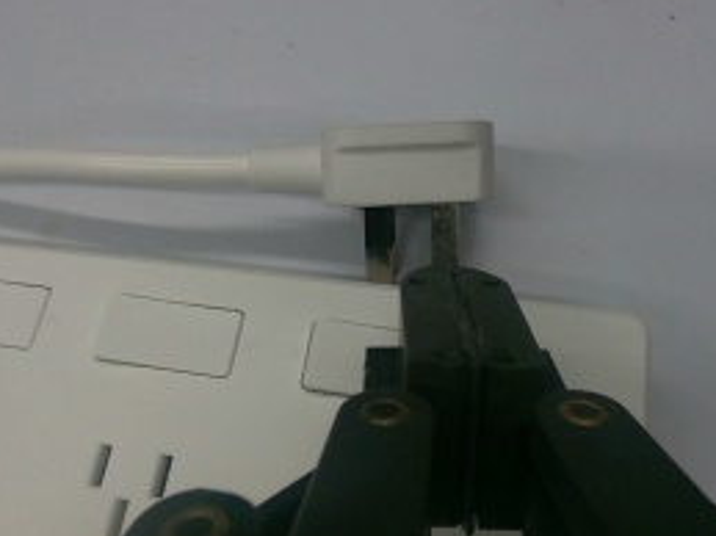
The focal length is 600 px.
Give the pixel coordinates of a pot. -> No pot visible
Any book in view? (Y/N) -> N
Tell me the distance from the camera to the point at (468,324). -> 0.086 m
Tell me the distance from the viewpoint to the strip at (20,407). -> 0.124 m
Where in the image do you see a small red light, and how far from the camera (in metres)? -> Not visible
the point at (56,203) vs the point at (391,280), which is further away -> The point at (56,203)
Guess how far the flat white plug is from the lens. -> 0.118 m
